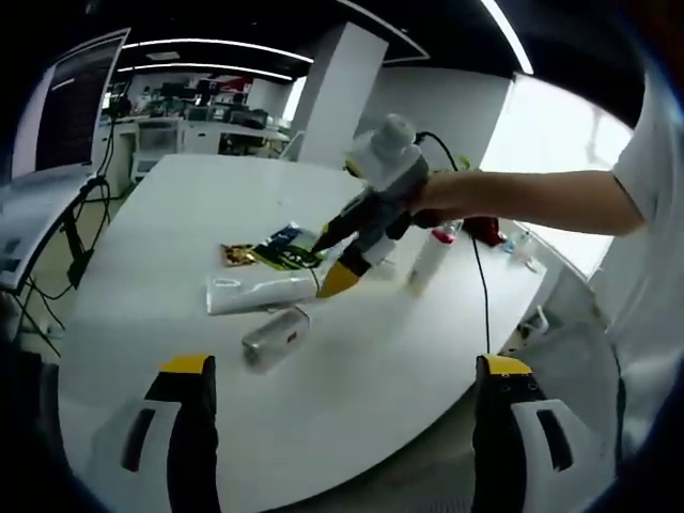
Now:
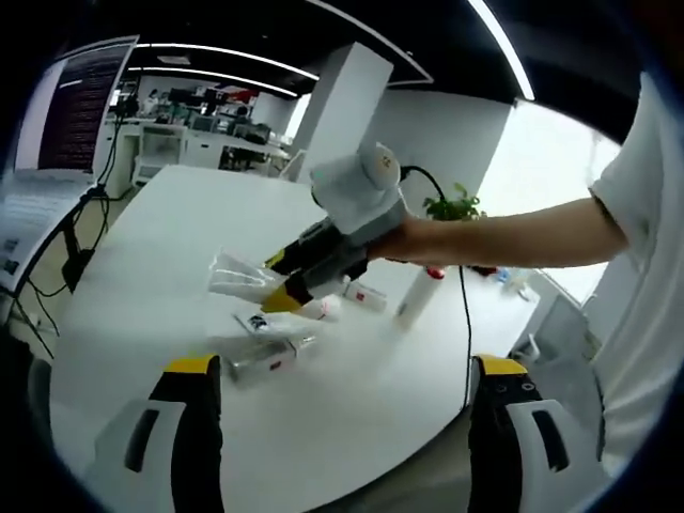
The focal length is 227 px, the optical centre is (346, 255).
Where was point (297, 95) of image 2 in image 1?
[292, 79]
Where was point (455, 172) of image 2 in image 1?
[458, 146]
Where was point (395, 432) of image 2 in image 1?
[414, 402]
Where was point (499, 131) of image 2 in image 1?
[499, 106]
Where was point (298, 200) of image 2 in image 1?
[302, 179]
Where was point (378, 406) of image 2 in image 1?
[396, 376]
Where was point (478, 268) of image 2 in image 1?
[486, 237]
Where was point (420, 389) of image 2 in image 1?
[436, 358]
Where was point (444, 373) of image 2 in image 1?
[458, 342]
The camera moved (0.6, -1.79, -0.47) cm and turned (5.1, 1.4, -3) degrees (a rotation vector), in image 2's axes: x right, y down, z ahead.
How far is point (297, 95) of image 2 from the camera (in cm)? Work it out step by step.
Match in image 1: (292, 79)
Lens distortion: too large to triangulate
Depth: about 523.9 cm
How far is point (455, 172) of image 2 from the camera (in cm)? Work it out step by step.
Match in image 1: (458, 146)
Lens distortion: too large to triangulate
Depth: about 247.7 cm
